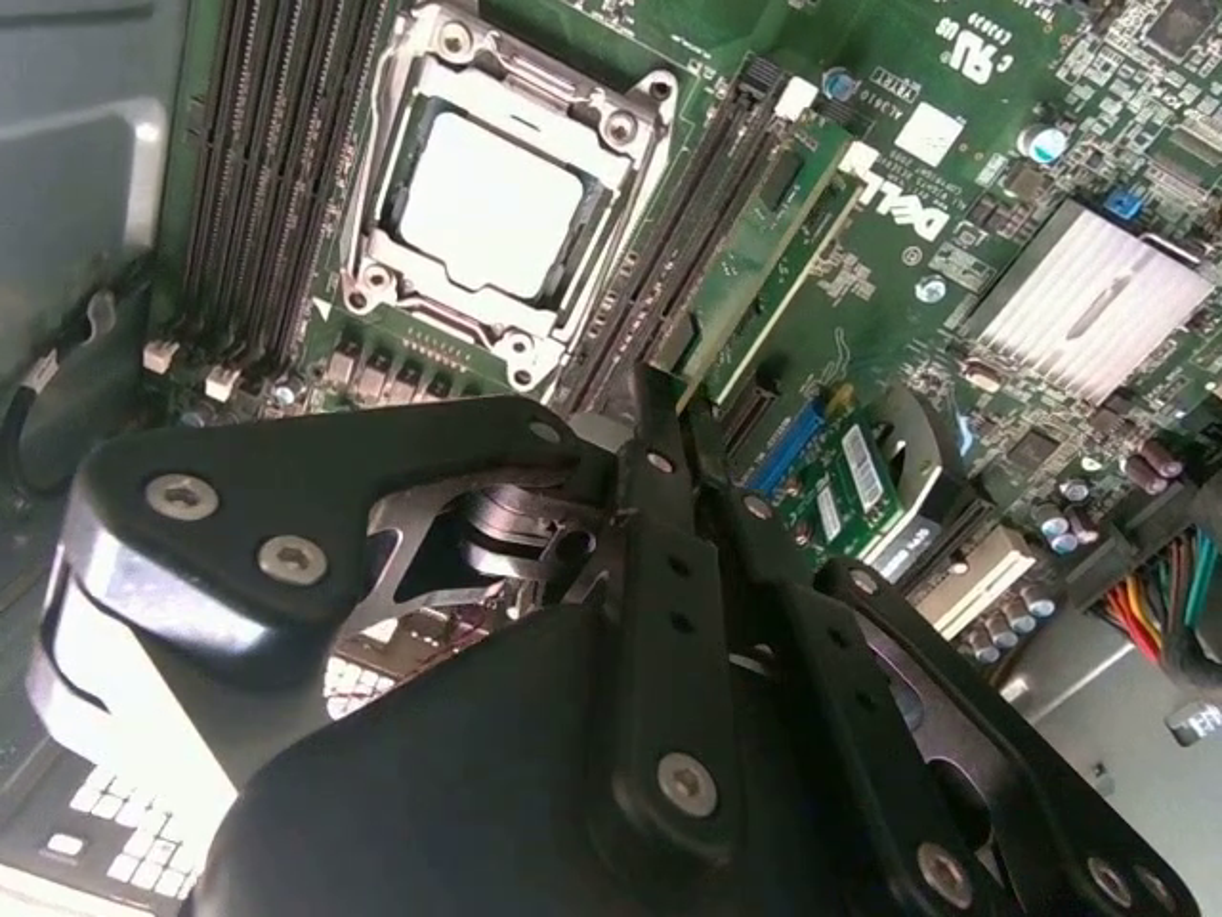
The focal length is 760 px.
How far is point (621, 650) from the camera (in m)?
0.079
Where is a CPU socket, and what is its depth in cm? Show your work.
Location: (510, 172)
Opposite edges: (454, 334), (541, 53)
Span in the image = sqrt((541 - 454)**2 + (334 - 53)**2) = 294 px
True span ~ 8.2 cm
Depth = focal length * true span / span in the image = 760 * 8.2 / 294 = 21.2 cm
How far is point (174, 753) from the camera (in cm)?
7.1
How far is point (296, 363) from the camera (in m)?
0.249
